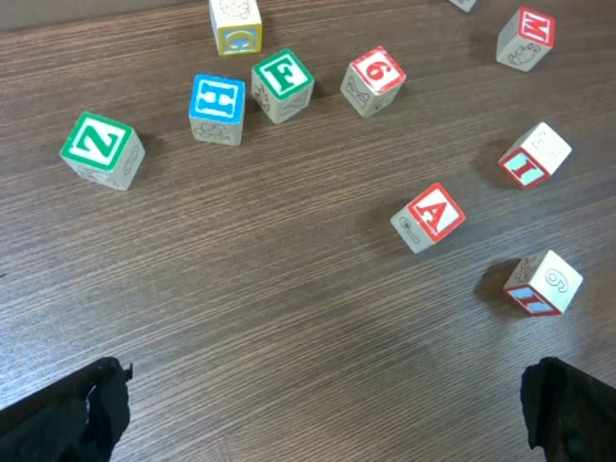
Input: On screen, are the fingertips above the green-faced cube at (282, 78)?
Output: no
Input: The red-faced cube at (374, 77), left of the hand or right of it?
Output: right
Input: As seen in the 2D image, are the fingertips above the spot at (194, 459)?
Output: yes
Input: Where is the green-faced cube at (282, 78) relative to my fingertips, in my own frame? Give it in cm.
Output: left: 3.1, up: 4.4, forward: 20.2
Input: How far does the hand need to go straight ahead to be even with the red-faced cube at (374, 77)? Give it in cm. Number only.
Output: 21.8
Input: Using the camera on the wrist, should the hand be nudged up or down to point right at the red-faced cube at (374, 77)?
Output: up
